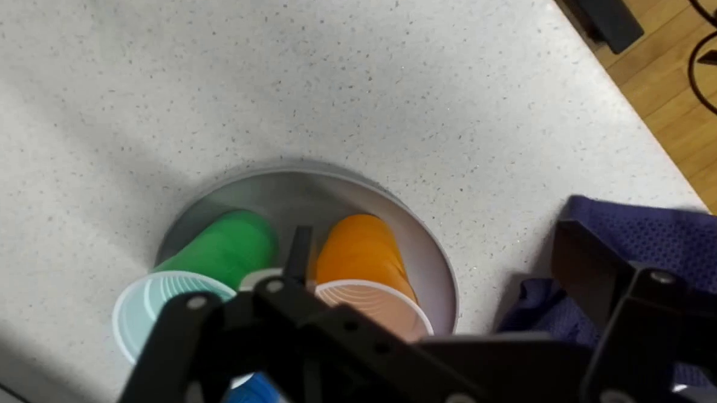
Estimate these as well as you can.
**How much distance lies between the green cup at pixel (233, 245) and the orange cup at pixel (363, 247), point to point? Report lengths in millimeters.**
88

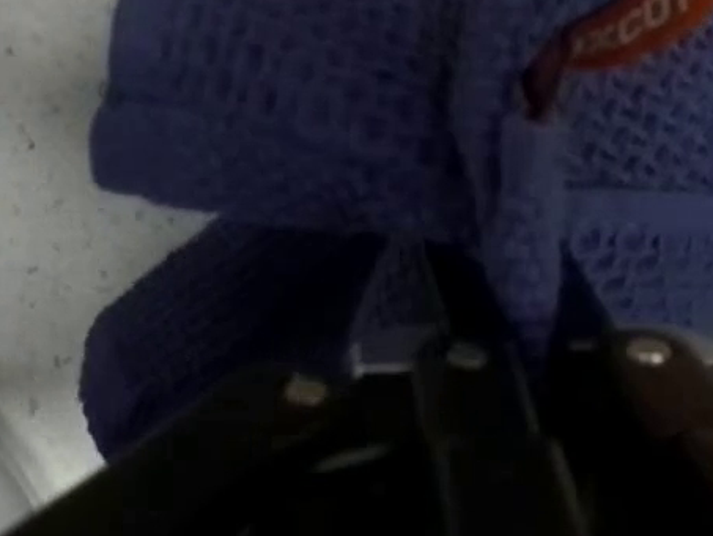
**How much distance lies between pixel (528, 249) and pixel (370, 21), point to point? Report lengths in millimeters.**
42

